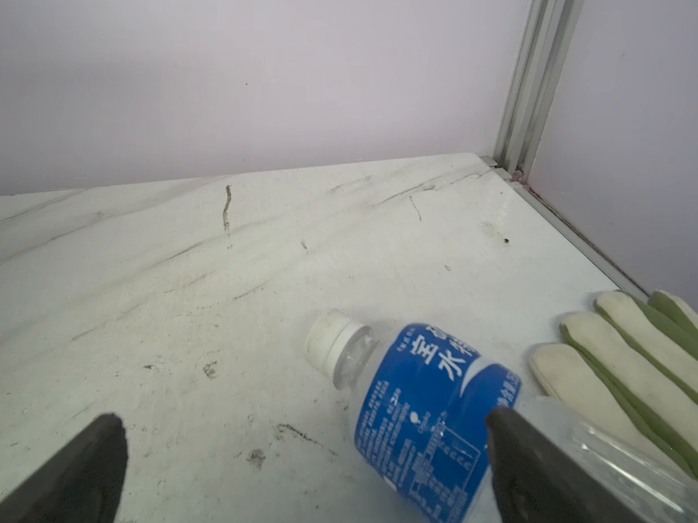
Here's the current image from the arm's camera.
**How far would my fingertips travel in a straight line to get to the white-and-green glove at pixel 679,382?
A) 142 millimeters
B) 367 millimeters
C) 228 millimeters**
C) 228 millimeters

**Could you work out how far sideways the hand must move to line up with the white-capped blue bottle at pixel 416,412?
A) left: 45 millimeters
B) right: 45 millimeters**
B) right: 45 millimeters

**what depth is the white-capped blue bottle at pixel 416,412 at
A) 74 millimeters
B) 144 millimeters**
B) 144 millimeters

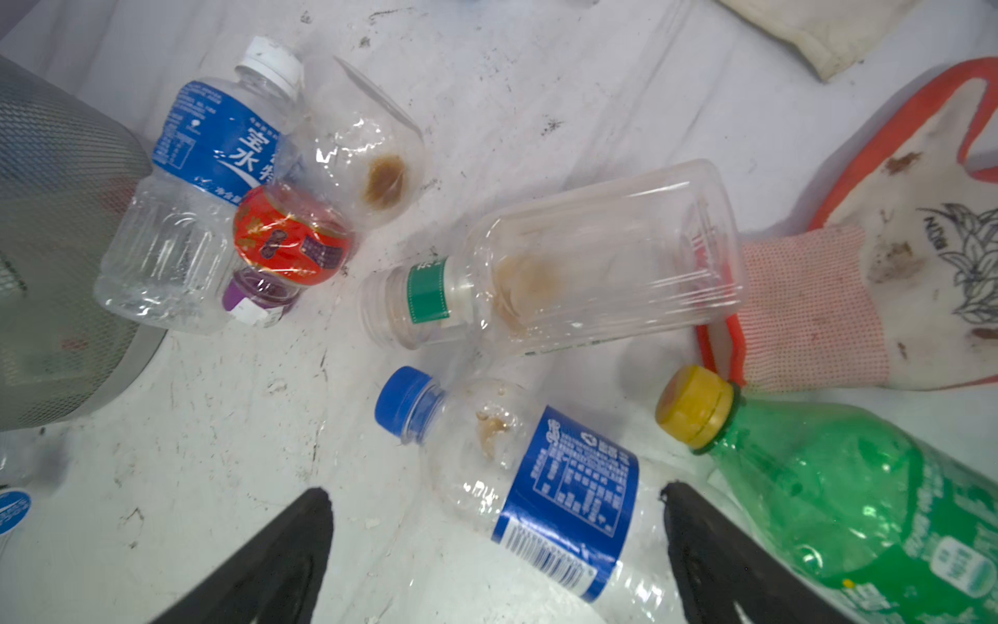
**How far would my fingertips travel in a straight line to get to the green bottle at pixel 837,497?
A) 119 millimeters
B) 236 millimeters**
A) 119 millimeters

**Could you work out how far sideways the hand must move to line up with the red-label bottle at pixel 291,238?
A) right: 101 millimeters
B) left: 101 millimeters**
B) left: 101 millimeters

**what depth is the red-label bottle at pixel 291,238 at
A) 125 millimeters
B) 180 millimeters
C) 88 millimeters
D) 61 millimeters**
B) 180 millimeters

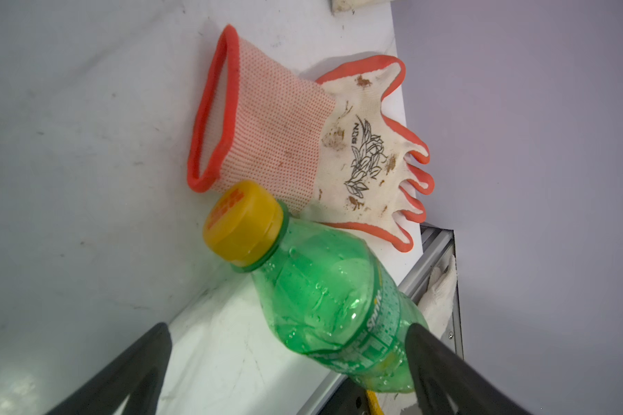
**How far would my fingertips travel in a straight line to get to the yellow cap at pixel 243,220?
A) 49 millimeters
B) 23 millimeters**
A) 49 millimeters

**Could you work out how far sideways the hand must move to line up with the white knit glove at pixel 341,144?
A) left: 35 millimeters
B) right: 35 millimeters**
B) right: 35 millimeters

**what depth is the white knit glove at pixel 341,144 at
A) 150 millimeters
B) 314 millimeters
C) 655 millimeters
D) 1367 millimeters**
A) 150 millimeters

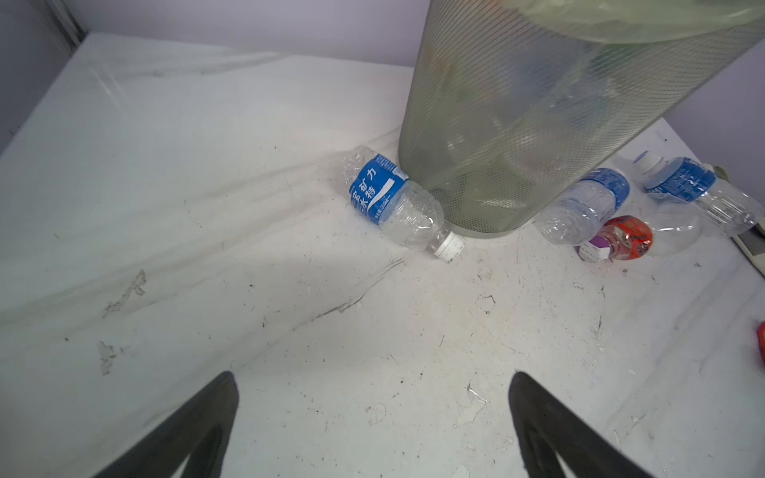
**How far would my fingertips travel in a straight line to get to the blue-labelled bottle at pixel 385,198?
A) 381 millimeters
B) 222 millimeters**
B) 222 millimeters

